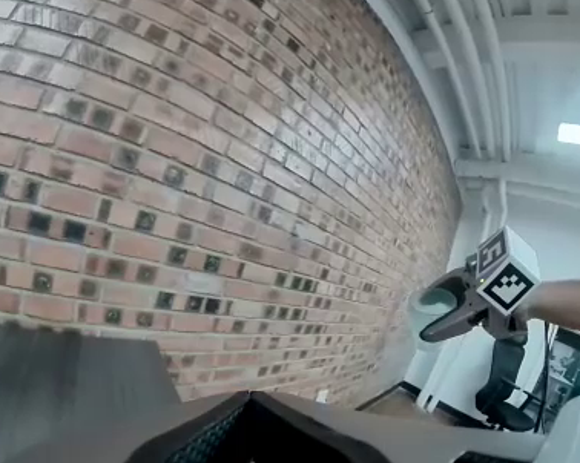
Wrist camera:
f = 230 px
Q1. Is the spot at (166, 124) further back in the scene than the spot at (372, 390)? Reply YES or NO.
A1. NO

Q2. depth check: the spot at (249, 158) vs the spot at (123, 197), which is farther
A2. The spot at (249, 158)

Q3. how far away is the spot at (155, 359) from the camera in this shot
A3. 415mm

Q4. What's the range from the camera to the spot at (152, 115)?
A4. 441mm

